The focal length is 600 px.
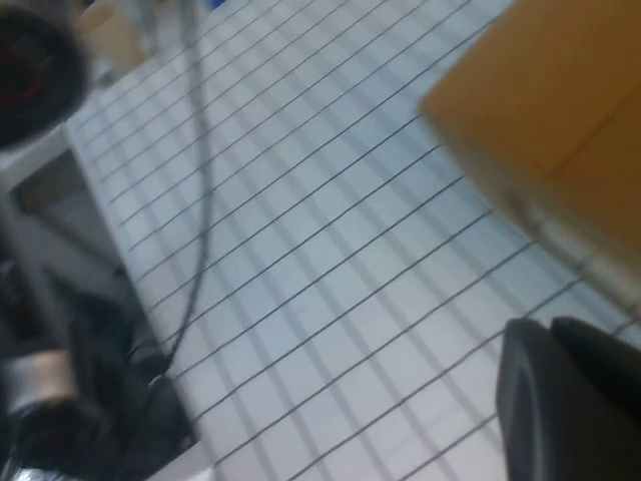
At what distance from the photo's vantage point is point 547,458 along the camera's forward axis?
6.3 centimetres

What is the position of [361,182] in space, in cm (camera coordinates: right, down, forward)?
(5.0, -6.6, 62.3)

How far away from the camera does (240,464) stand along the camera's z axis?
50.4cm

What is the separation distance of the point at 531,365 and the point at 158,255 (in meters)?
0.627

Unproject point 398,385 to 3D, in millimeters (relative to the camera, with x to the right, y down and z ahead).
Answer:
(69, 111, 487)

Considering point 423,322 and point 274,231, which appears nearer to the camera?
point 423,322

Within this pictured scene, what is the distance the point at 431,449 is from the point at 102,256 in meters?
0.455

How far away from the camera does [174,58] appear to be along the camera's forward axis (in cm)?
90.0

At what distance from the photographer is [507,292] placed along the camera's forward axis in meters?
0.492

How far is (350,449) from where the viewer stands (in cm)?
47.3

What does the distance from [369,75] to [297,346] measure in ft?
1.113

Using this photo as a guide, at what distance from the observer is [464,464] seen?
1.415 feet

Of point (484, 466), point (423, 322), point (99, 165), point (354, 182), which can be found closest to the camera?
point (484, 466)

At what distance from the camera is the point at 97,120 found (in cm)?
88.6

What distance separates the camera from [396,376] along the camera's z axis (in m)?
0.491

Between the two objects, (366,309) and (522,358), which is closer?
(522,358)

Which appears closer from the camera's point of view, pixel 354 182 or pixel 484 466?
pixel 484 466

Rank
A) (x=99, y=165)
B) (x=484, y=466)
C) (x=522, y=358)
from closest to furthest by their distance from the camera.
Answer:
(x=522, y=358) → (x=484, y=466) → (x=99, y=165)

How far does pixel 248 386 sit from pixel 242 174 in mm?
264

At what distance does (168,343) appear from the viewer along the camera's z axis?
60.6 centimetres

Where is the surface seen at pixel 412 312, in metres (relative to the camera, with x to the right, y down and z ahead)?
(0.085, 0.056, 0.516)

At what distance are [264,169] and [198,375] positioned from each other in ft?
0.810

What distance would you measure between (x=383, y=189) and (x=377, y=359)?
0.594 feet
